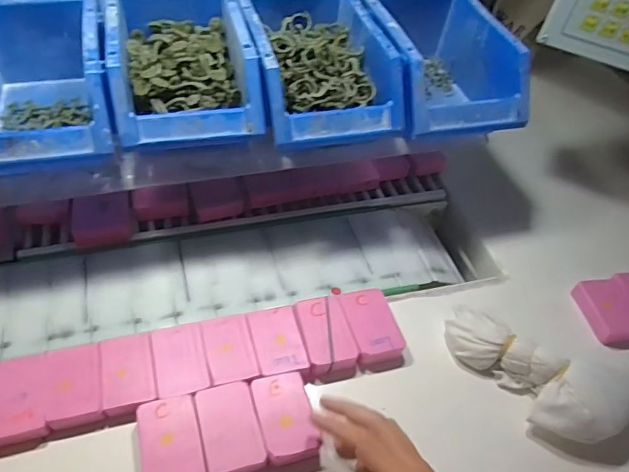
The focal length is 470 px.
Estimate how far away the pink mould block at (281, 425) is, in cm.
39.3
